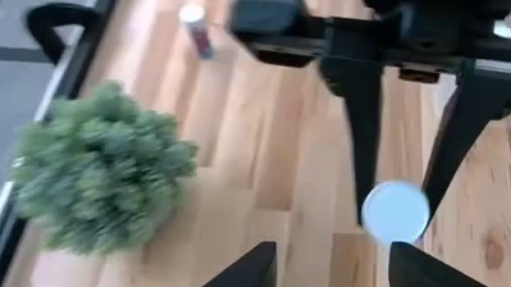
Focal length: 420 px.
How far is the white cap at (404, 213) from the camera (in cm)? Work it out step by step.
Actual size ≈ 2.8 cm
Opposite edges: (361, 213), (429, 213)
Size in pixels = 429 - 361 = 68 px
Depth = focal length · actual size / size in pixels = 420 · 2.8 / 68 = 17.3 cm
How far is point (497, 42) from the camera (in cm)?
18.5
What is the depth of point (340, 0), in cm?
54.5
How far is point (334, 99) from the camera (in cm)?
47.9
